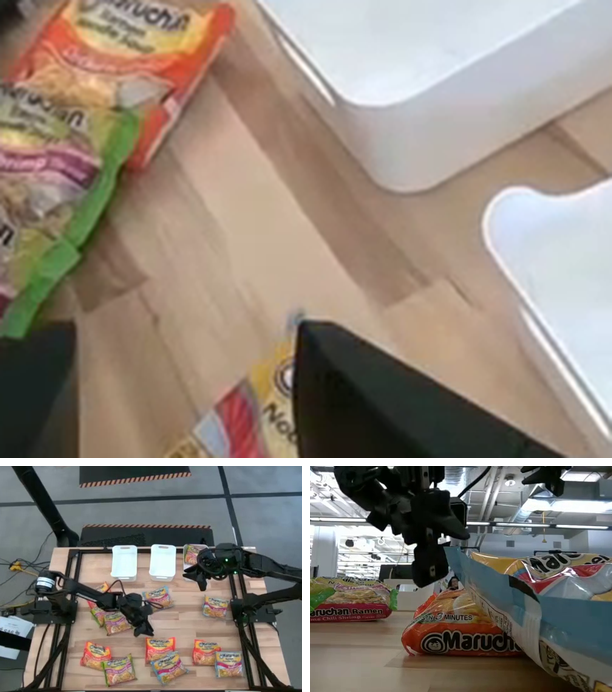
Prompt: Give the depth of the spot at pixel (437, 408) relative to the camera.
Options: 8cm | 17cm | 36cm
Response: 8cm

Prompt: Give the depth of the spot at pixel (120, 182) relative to the camera.
Options: 54cm | 33cm
Response: 54cm

Prompt: Give the depth of the spot at pixel (378, 38) relative to the camera.
Options: 56cm | 34cm
Response: 56cm

Prompt: Give the depth of the spot at pixel (531, 105) relative to the camera.
Options: 48cm | 213cm | 101cm
Response: 48cm

Prompt: Give the depth of the spot at pixel (519, 380) relative to the camera.
Options: 43cm | 30cm
Response: 43cm

Prompt: Give the depth of the spot at pixel (510, 267) relative to the camera.
Options: 78cm | 55cm | 112cm | 39cm
Response: 39cm

Prompt: Report the depth value at the spot at pixel (346, 179).
Options: 51cm | 115cm | 34cm | 77cm
Response: 51cm

